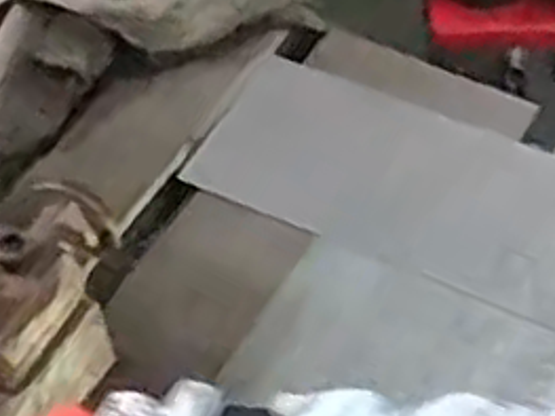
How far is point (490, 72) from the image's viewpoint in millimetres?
1358

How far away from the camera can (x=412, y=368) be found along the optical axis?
739mm

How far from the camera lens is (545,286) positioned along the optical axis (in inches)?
30.15

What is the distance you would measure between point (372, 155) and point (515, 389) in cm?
18.1

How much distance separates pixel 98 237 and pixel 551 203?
1.021 feet

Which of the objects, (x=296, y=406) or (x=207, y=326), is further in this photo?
(x=207, y=326)

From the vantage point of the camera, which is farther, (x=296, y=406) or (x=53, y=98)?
(x=53, y=98)

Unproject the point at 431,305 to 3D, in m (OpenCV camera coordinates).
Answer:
(0.090, 0.057, 0.762)

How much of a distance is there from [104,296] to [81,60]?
162 mm

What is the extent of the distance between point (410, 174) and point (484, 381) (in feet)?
0.48

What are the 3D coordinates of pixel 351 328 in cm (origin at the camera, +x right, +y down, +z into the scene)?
(4.3, 6.9, 75.7)

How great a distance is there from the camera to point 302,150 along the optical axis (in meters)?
0.82

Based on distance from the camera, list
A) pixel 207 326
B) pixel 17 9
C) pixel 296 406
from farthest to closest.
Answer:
pixel 17 9 → pixel 207 326 → pixel 296 406

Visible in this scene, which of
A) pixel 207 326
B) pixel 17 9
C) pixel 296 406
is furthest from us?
pixel 17 9

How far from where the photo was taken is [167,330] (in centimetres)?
77.0

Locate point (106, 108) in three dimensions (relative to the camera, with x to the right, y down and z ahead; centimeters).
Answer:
(-11.0, -6.4, 86.1)

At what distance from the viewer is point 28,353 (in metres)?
0.57

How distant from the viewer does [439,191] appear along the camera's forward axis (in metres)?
0.80

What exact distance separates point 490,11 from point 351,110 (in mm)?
449

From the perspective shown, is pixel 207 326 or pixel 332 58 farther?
pixel 332 58

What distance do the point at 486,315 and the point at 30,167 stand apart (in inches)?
12.04

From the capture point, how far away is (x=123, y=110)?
0.86 metres

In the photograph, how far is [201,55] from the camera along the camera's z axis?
0.90 meters
